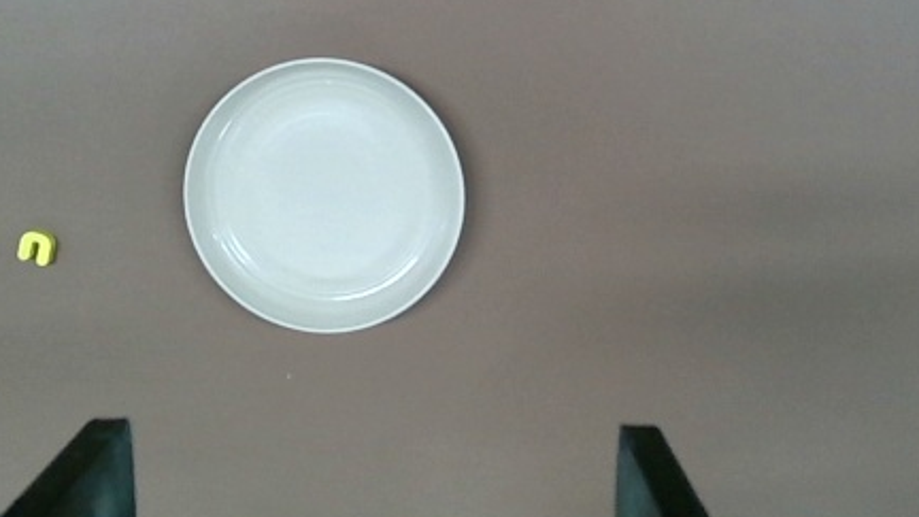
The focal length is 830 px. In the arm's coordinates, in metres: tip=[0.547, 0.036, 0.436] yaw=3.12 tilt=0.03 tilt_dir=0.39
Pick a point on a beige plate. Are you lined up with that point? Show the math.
Beige plate: at (322, 192)
Where the gripper would land: (431, 151)
Error right in the image: about -0.080 m
Error up in the image: about -0.031 m
Image right, in the arm's axes = (cos(yaw), sin(yaw)) = (cos(3.12), sin(3.12)) = (-1.000, 0.022)
Image up, in the arm's axes = (-sin(yaw), cos(yaw)) = (-0.022, -1.000)
Move = error right * image right + error up * image up = -0.080 * (-1.000, 0.022) + (-0.031) * (-0.022, -1.000) = (0.081, 0.029) m
Target = tip + move = (0.547, 0.036) + (0.081, 0.029) = (0.628, 0.065) m
Distance to move = sqrt(0.081^2 + 0.029^2) = 0.086 m
Lined up (within 0.02 m)? 0.086 >= 0.02, so no
